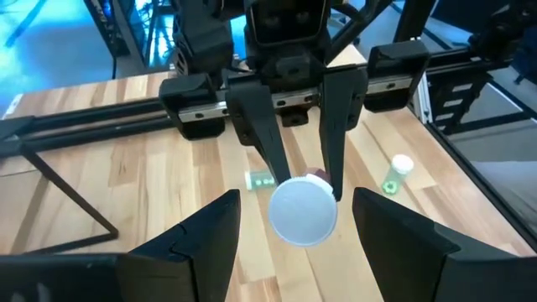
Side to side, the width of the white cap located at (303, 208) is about 2.7 cm.
